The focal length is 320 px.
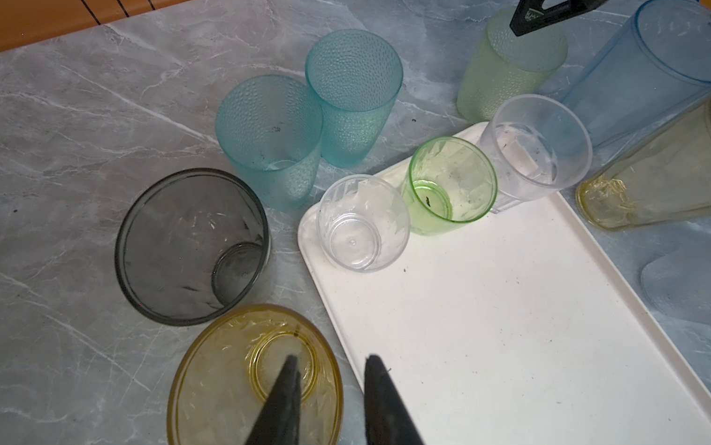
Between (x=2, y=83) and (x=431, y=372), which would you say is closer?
(x=431, y=372)

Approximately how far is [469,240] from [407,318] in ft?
0.328

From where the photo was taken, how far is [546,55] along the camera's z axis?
310 mm

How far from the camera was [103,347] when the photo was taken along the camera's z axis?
0.904 feet

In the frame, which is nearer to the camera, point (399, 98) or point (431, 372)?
point (431, 372)

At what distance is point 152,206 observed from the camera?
0.180 metres

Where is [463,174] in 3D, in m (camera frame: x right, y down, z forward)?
(0.101, -0.044, 0.304)

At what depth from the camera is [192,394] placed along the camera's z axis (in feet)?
0.514

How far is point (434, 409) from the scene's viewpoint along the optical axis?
29.3 centimetres

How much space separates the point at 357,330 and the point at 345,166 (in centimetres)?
15.4

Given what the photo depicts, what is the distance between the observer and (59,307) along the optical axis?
0.916 ft

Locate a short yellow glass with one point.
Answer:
(225, 396)

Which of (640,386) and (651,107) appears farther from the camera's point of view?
(640,386)

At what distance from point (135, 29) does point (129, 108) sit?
11.3 cm

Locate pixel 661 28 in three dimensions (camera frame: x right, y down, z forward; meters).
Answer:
(0.267, -0.159, 0.283)

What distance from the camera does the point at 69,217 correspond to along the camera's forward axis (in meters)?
0.300

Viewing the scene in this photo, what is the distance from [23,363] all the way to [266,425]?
1.115 feet

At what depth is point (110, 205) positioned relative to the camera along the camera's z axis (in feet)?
1.009

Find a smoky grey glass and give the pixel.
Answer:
(187, 249)
